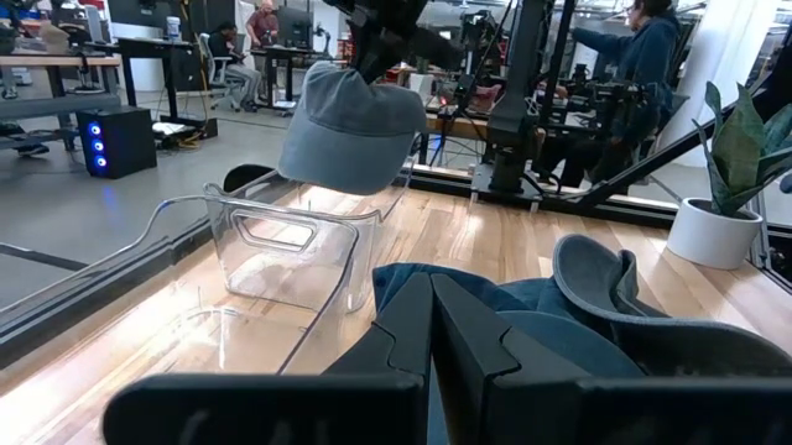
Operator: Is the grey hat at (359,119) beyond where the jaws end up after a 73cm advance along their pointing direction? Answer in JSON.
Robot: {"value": false}
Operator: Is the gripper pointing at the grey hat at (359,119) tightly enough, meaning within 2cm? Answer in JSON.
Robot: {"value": false}
